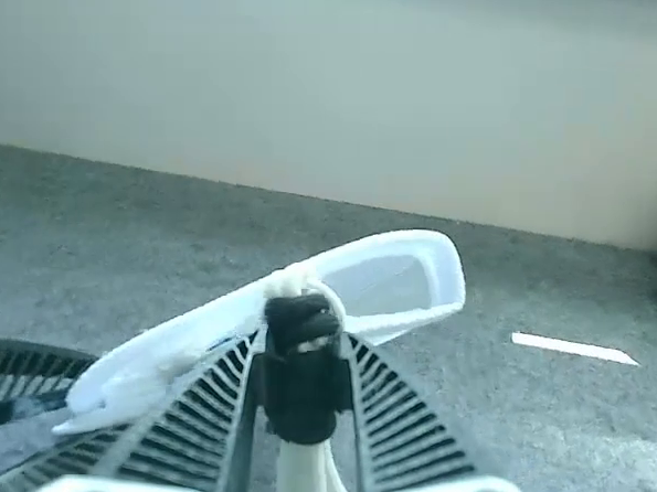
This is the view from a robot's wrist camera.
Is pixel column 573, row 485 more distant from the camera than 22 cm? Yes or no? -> yes
